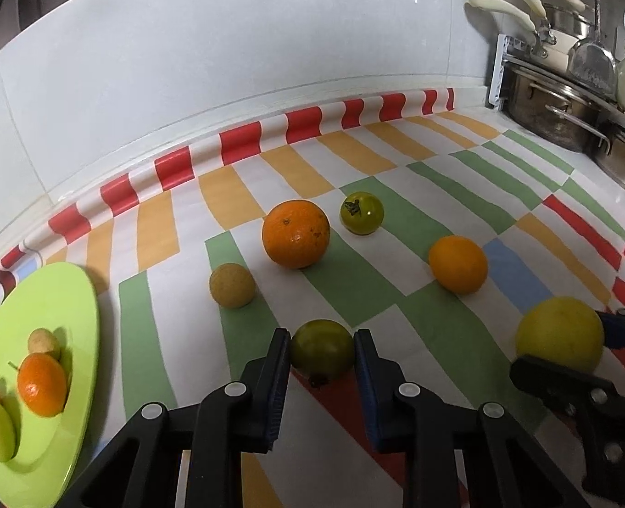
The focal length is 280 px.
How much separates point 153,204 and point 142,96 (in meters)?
0.11

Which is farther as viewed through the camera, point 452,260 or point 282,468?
point 452,260

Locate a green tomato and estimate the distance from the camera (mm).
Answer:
(362, 213), 180 mm

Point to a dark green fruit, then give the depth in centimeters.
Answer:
(321, 354), 10.7 centimeters

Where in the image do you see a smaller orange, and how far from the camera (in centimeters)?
[458, 265], 14.0 centimeters

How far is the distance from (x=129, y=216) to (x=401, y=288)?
259 millimetres

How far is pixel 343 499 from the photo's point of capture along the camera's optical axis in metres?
0.09

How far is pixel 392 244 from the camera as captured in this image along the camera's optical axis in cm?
18.6

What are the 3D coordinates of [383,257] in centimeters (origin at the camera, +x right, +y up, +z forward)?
(4.6, -0.2, 17.8)

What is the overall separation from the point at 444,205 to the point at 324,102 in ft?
0.61

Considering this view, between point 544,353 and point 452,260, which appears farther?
point 452,260

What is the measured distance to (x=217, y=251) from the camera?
0.20 meters

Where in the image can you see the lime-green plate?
(73, 303)

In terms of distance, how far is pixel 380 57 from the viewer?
0.994 ft

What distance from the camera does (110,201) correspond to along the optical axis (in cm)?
23.2

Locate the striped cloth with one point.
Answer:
(371, 174)

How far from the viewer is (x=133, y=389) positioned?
4.86 inches

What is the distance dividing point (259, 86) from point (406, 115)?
0.698 ft

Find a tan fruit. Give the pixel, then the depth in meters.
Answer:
(232, 285), 0.149 meters

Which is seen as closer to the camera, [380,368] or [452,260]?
[380,368]

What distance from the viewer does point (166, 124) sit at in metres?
0.24

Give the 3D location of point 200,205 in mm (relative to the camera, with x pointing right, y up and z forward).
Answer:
(-101, 44, 238)

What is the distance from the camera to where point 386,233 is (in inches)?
7.64
